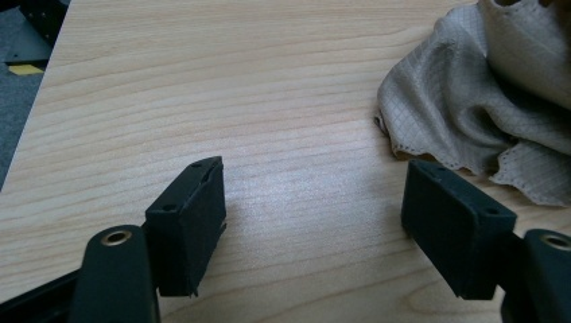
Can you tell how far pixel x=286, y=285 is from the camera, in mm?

About 94 millimetres.

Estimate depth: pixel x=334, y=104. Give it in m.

About 0.133 metres.

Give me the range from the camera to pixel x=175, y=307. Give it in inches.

About 3.6 inches.

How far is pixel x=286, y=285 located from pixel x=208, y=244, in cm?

About 3.2 centimetres.

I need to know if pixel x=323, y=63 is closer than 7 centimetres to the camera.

Nope.

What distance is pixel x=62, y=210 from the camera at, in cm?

About 10.7 centimetres.

